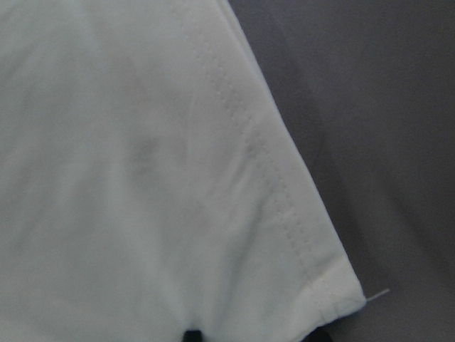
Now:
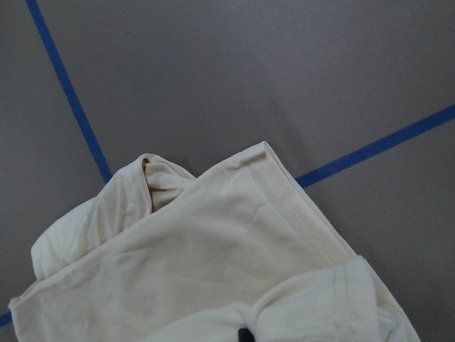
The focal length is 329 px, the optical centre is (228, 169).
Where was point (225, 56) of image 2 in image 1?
out of view
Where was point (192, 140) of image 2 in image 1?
out of view
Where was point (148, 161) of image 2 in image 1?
out of view
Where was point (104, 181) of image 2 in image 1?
out of view
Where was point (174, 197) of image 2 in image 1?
out of view
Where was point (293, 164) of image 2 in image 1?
out of view
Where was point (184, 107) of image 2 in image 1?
out of view
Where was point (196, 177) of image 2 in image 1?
out of view
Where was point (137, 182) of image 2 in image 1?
out of view
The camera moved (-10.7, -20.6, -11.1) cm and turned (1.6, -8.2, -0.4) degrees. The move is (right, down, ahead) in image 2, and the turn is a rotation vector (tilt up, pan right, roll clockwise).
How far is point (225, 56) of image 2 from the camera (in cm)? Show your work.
In image 1: out of view, so can't triangulate
Depth ≈ 28.4 cm
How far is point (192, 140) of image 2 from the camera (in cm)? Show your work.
In image 1: out of view, so can't triangulate
Depth ≈ 28.7 cm
